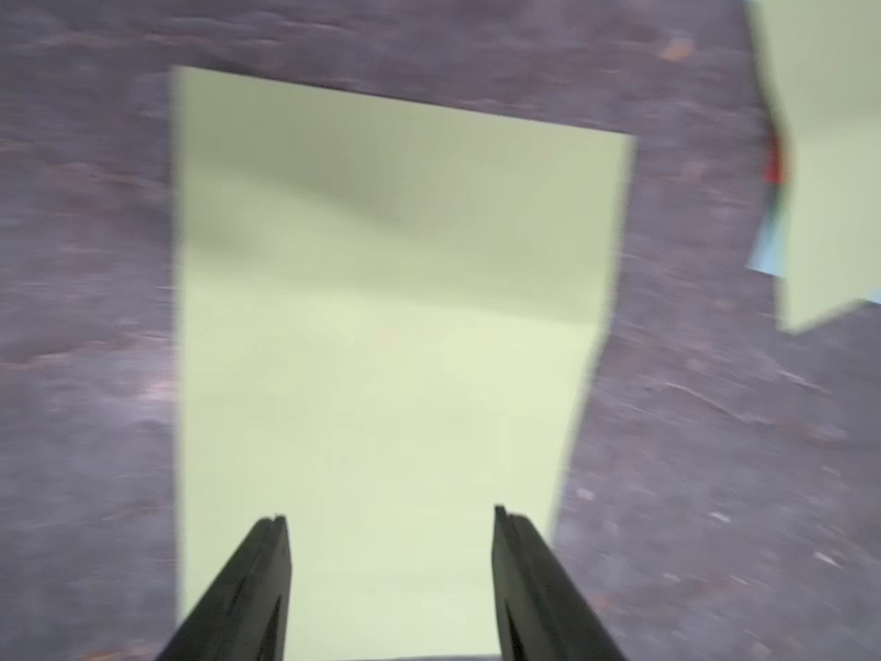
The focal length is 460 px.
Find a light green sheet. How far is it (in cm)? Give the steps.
Position in the image: (397, 238)
Opposite edges: (342, 659), (404, 102)
Apparent size = √((404 − 342)² + (659 − 102)²) = 560 px
True size ≈ 20.4 cm
Distance = focal length × true size / apparent size = 460 × 20.4 / 560 = 16.8 cm
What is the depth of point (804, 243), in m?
0.178
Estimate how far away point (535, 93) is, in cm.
15.1
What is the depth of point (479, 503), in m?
0.184
